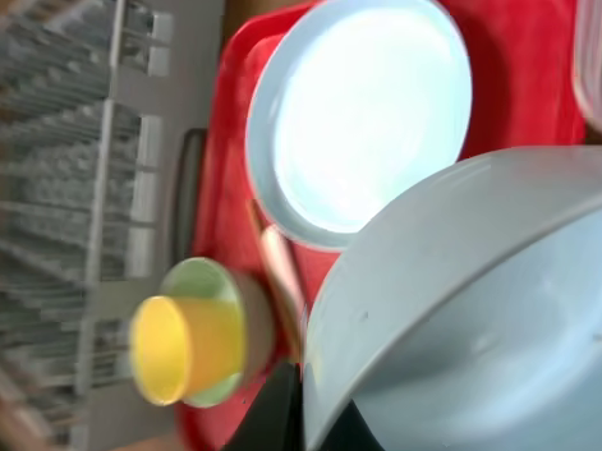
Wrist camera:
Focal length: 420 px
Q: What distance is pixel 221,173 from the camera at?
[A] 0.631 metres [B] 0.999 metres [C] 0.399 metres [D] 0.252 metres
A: [C] 0.399 metres
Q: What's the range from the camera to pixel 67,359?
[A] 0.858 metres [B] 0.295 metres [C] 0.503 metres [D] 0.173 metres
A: [C] 0.503 metres
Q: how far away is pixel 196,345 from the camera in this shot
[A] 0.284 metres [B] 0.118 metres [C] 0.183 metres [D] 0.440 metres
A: [A] 0.284 metres
